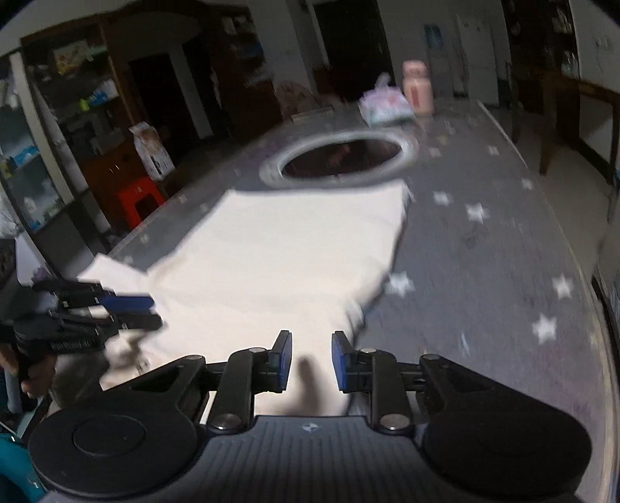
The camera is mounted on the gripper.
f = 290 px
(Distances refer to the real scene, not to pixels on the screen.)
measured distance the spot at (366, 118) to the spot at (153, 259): 58.7 centimetres.
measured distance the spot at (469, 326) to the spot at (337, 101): 359.6 centimetres.
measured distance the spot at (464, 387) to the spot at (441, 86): 488.0 centimetres.
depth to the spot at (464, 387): 6.8 centimetres.
